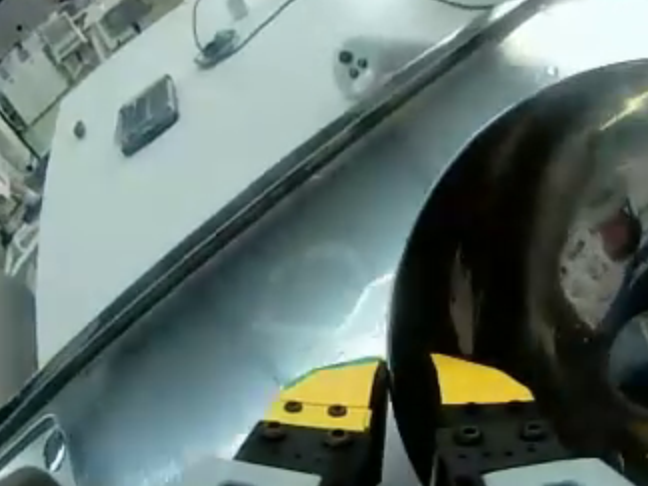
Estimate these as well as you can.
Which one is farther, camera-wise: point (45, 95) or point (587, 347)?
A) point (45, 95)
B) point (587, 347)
A
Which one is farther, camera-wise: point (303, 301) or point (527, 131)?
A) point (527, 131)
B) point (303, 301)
B
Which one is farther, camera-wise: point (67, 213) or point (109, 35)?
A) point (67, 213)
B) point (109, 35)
B
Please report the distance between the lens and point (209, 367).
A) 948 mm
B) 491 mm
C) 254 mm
C
